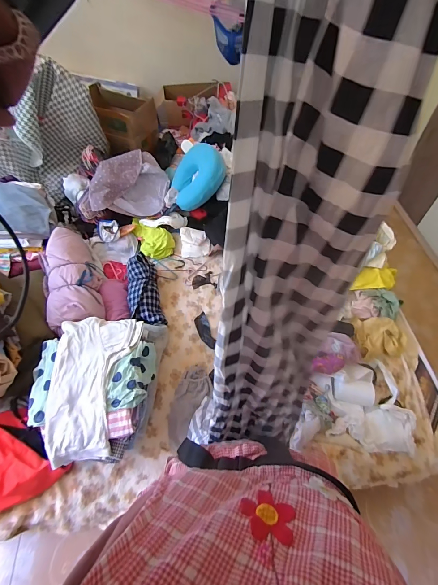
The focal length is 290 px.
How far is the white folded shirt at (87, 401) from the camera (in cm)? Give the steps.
Edge pixels: (96, 317), (65, 465)
Real size ≈ 40.1 cm
Apparent size = √((96 − 65)² + (465 − 317)²) = 151 px
Distance from the camera = focal length × real size / apparent size = 290 × 40.1 / 151 = 77.0 cm
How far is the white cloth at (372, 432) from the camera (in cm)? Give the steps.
Edge pixels: (328, 430), (413, 436)
Real size ≈ 24.5 cm
Apparent size = √((413 − 328)² + (436 − 430)²) = 85 px
Distance from the camera = focal length × real size / apparent size = 290 × 24.5 / 85 = 83.6 cm
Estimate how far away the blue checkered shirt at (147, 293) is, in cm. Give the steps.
Edge pixels: (137, 253), (153, 325)
Real size ≈ 27.1 cm
Apparent size = √((153 − 137)² + (325 − 253)²) = 74 px
Distance from the camera = focal length × real size / apparent size = 290 × 27.1 / 74 = 106.2 cm
